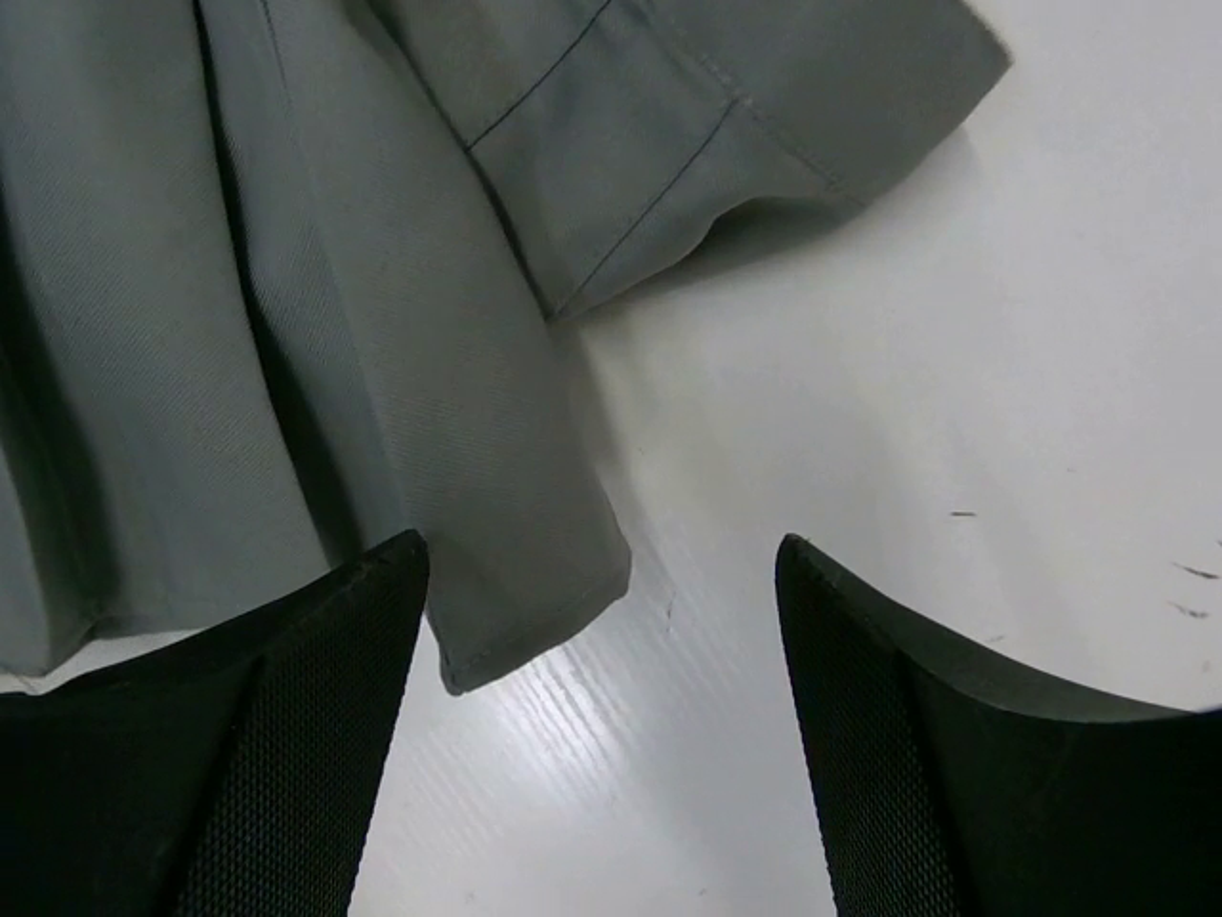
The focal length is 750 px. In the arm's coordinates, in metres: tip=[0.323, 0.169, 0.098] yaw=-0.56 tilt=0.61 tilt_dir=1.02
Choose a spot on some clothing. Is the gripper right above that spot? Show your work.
Clothing: pixel (193, 396)
Going straight down, the gripper lands at: (606, 491)
Gap right in the image ≈ -0.101 m
Gap up in the image ≈ 0.023 m
Image right, in the arm's axes = (cos(yaw), sin(yaw)) = (cos(-0.56), sin(-0.56)) = (0.847, -0.531)
Image up, in the arm's axes = (-sin(yaw), cos(yaw)) = (0.531, 0.847)
Move = gap right * image right + gap up * image up = -0.101 * (0.847, -0.531) + 0.023 * (0.531, 0.847) = (-0.073, 0.073) m
Target = tip + move = (0.323, 0.169) + (-0.073, 0.073) = (0.250, 0.242) m
Distance to move = sqrt((-0.073)^2 + 0.073^2) = 0.103 m
Lined up (within 0.02 m)? 0.103 >= 0.02, so no
